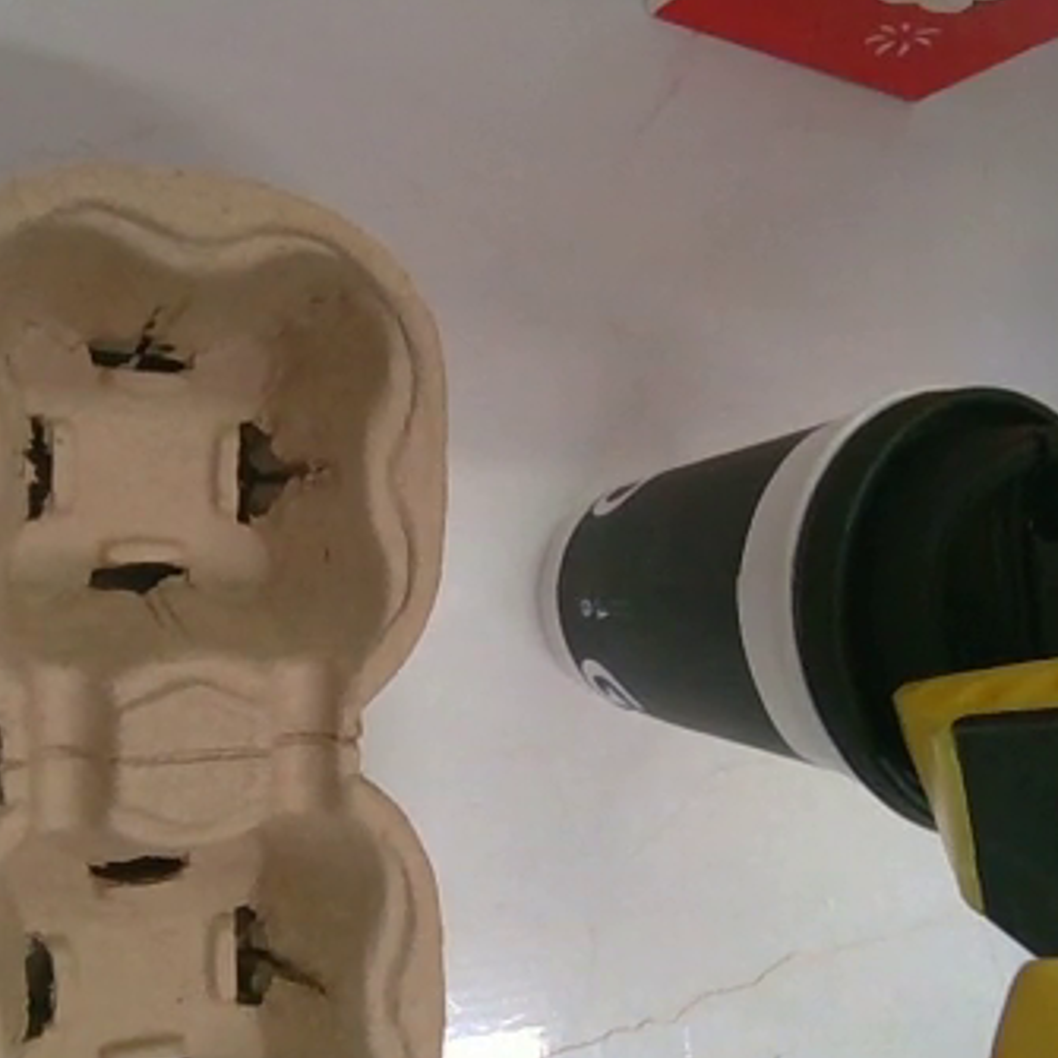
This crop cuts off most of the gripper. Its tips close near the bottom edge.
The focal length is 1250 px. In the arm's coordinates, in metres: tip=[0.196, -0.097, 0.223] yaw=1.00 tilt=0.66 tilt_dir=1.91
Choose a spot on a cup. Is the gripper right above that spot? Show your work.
Cup: pixel (727, 617)
Spot straight below the gripper: (28, 806)
Offset right in the picture ~ 0.136 m
Offset up in the picture ~ 0.033 m
Picture right, in the arm's axes = (cos(yaw), sin(yaw)) = (cos(1.00), sin(1.00)) = (0.540, 0.841)
Picture up, in the arm's axes = (-sin(yaw), cos(yaw)) = (-0.841, 0.540)
Move = offset right * picture right + offset up * picture up = 0.136 * (0.540, 0.841) + 0.033 * (-0.841, 0.540) = (0.046, 0.132) m
Target = tip + move = (0.196, -0.097) + (0.046, 0.132) = (0.242, 0.035) m
Distance to move = sqrt(0.046**2 + 0.132**2) = 0.140 m
Lined up (within 0.02 m)? 0.140 >= 0.02, so no
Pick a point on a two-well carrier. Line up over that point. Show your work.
Two-well carrier: pixel (165, 727)
Spot straight below the gripper: (28, 806)
Offset right in the picture ~ 0.025 m
Offset up in the picture ~ 0.013 m
Picture right, in the arm's axes = (cos(yaw), sin(yaw)) = (cos(1.00), sin(1.00)) = (0.540, 0.841)
Picture up, in the arm's axes = (-sin(yaw), cos(yaw)) = (-0.841, 0.540)
Move = offset right * picture right + offset up * picture up = 0.025 * (0.540, 0.841) + 0.013 * (-0.841, 0.540) = (0.003, 0.028) m
Target = tip + move = (0.196, -0.097) + (0.003, 0.028) = (0.199, -0.069) m
Distance to move = sqrt(0.003**2 + 0.028**2) = 0.028 m
Lined up already (within 0.02 m)? 0.028 >= 0.02, so no
